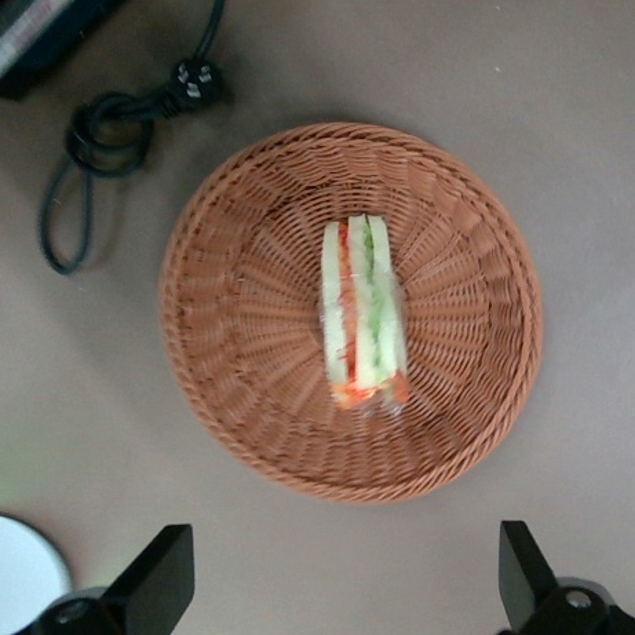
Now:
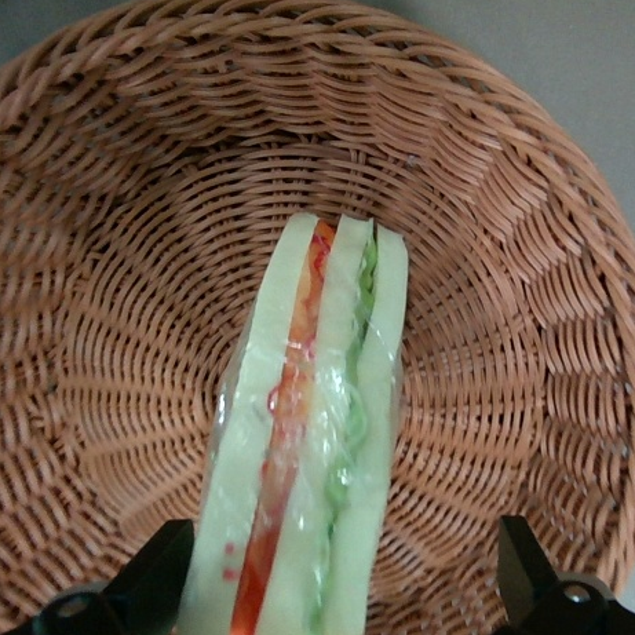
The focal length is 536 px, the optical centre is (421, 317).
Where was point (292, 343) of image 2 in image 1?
[342, 277]
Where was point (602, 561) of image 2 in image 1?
[525, 337]
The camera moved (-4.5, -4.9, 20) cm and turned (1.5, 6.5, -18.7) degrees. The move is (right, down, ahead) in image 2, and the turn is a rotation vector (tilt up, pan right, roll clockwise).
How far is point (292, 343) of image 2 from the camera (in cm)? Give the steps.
In image 1: (342, 277)
Lens distortion: small
With the camera's turn undone = (342, 277) rotated by (-1.5, -6.5, 18.7) degrees = (295, 257)
Shift in y = 257 − 343 = -86 px
Pixels from centre = 257 − 317 = -60 px
Depth = (focal length × move down − pixels from centre × move ahead) ÷ shift = (536 × (-4.9) − (-60) × 20) ÷ (-86) = (-2626.4 − (-1200)) ÷ (-86) = -1426.4 ÷ (-86) = 16.6 cm
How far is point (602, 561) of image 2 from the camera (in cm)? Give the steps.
In image 1: (525, 337)
Lens distortion: small
With the camera's turn undone = (525, 337) rotated by (-1.5, -6.5, 18.7) degrees = (450, 373)
Shift in y = 373 − 561 = -188 px
Pixels from centre = 373 − 317 = 56 px
Depth = (focal length × move down − pixels from centre × move ahead) ÷ shift = (536 × (-4.9) − 56 × 20) ÷ (-188) = (-2626.4 − 1120) ÷ (-188) = -3746.4 ÷ (-188) = 19.9 cm
